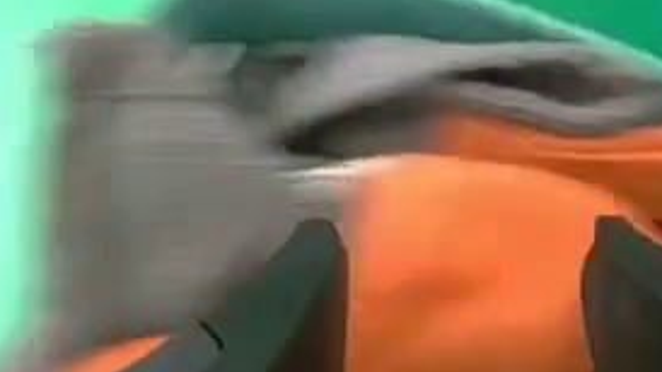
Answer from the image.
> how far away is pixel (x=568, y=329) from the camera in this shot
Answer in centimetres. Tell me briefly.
From where the picture was taken, pixel (x=568, y=329) is about 14.4 centimetres away.
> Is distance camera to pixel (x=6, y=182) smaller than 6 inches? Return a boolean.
False
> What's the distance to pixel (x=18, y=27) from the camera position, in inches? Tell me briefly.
In camera coordinates, pixel (x=18, y=27) has a depth of 10.8 inches.
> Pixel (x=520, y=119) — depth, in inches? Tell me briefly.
Pixel (x=520, y=119) has a depth from the camera of 6.6 inches.
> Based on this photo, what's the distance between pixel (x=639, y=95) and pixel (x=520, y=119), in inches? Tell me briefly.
Pixel (x=520, y=119) lies at a distance from pixel (x=639, y=95) of about 1.4 inches.
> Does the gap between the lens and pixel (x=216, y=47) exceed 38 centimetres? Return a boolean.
False
